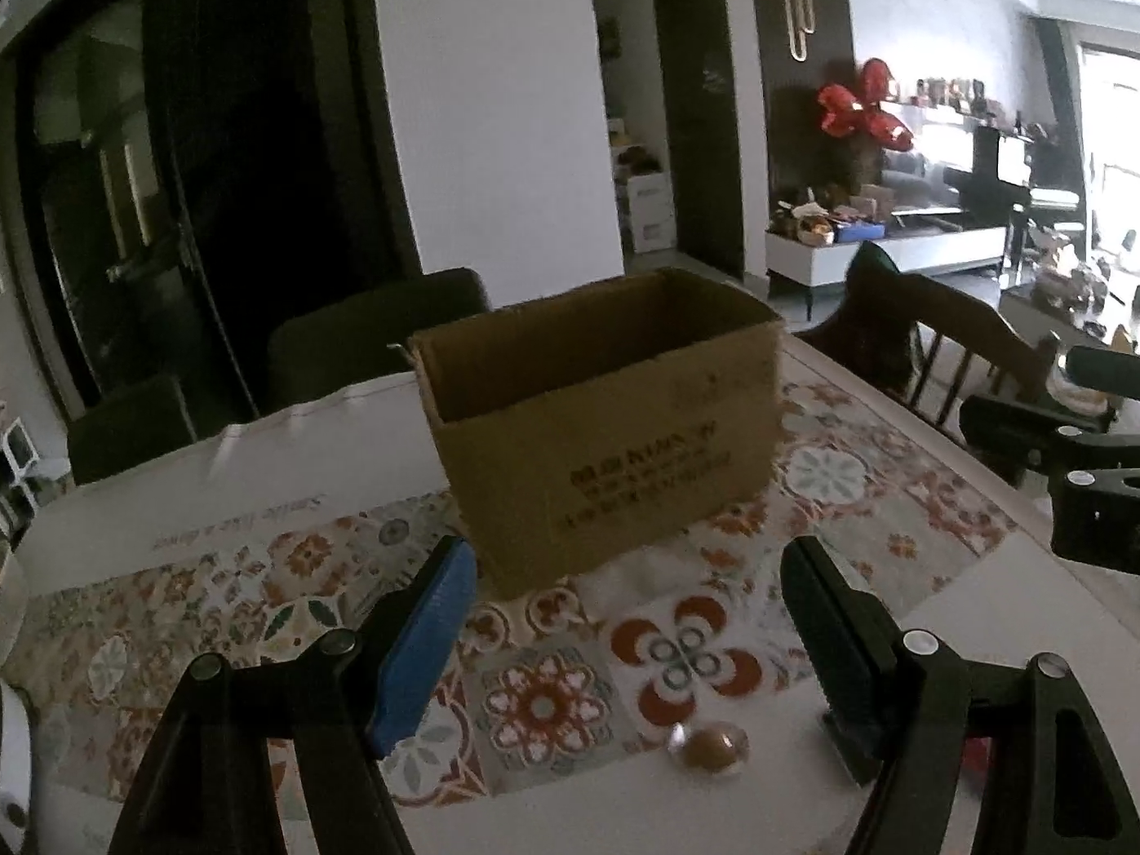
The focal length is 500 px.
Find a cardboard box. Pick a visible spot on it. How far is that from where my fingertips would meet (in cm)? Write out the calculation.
Where the fingertips would meet: at (627, 542), depth ≈ 13.1 cm
Cardboard box: at (595, 418), depth ≈ 28.0 cm
Ahead = object depth - fingertip depth = 28.0 - 13.1 = 14.9 cm
Right of the fingertips ≈ -1.8 cm
Down from the fingertips ≈ -3.1 cm
Total distance = sqrt(ahead^2 + right^2 + down^2) = sqrt(14.9^2 + (-1.8)^2 + (-3.1)^2) = 15.3 cm
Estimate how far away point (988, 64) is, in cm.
228.7
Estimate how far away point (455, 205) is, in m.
1.237
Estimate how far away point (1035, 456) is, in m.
0.097
